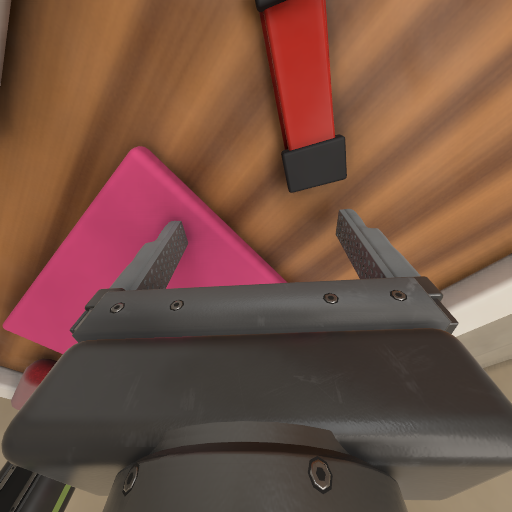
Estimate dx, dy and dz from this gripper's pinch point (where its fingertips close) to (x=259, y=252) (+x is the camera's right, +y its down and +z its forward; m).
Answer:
(0.001, 0.018, 0.034)

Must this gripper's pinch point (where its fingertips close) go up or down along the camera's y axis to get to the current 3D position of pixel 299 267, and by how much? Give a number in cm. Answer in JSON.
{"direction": "down", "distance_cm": 3.2}

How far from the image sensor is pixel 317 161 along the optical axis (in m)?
0.136

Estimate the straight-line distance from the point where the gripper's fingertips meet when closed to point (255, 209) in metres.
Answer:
0.019

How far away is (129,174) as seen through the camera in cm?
14.3

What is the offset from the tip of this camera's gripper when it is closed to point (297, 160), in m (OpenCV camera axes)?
(0.023, -0.038, -0.026)

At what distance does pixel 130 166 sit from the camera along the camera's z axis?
14.0cm

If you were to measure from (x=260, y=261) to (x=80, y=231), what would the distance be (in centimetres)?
14.1

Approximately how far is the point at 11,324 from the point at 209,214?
264 mm

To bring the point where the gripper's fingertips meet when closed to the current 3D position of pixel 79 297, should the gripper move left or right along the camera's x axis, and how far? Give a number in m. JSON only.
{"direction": "left", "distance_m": 0.171}

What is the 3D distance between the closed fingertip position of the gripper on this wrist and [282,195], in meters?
0.030

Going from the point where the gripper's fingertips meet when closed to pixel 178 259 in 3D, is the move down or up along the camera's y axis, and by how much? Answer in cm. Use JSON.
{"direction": "down", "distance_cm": 2.3}

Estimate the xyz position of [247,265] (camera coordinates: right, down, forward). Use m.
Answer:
(-0.007, 0.008, 0.183)

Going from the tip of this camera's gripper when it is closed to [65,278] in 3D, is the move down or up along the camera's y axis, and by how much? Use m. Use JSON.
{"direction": "down", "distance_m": 0.041}

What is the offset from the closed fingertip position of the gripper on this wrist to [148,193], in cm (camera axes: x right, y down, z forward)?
(-7.5, -2.1, -1.3)

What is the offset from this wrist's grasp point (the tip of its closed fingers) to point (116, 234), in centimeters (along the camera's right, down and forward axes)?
(-10.9, 0.5, 0.7)

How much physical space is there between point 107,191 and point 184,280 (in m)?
0.088

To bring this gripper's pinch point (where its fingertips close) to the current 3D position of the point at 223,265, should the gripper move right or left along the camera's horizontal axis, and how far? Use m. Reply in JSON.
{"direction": "left", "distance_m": 0.029}

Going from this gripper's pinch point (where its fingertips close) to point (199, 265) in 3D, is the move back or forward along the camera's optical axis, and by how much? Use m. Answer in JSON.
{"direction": "forward", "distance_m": 0.022}

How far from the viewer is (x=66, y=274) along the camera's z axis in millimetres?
195
